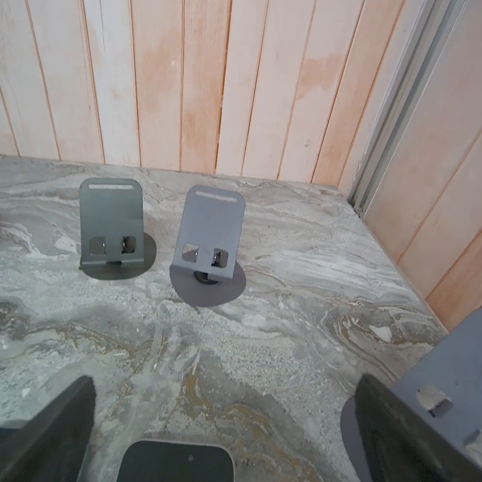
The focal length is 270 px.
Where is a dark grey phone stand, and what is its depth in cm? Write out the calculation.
Pixel: (118, 248)
Edges: (117, 179), (118, 279)
Size in the image = sqrt((118 - 117)^2 + (279 - 179)^2) = 100 px
Real size ≈ 10.0 cm
Distance = focal length * real size / size in the image = 270 * 10.0 / 100 = 27.0 cm
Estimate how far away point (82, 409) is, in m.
0.086
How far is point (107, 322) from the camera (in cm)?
24.8
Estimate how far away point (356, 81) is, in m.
0.433
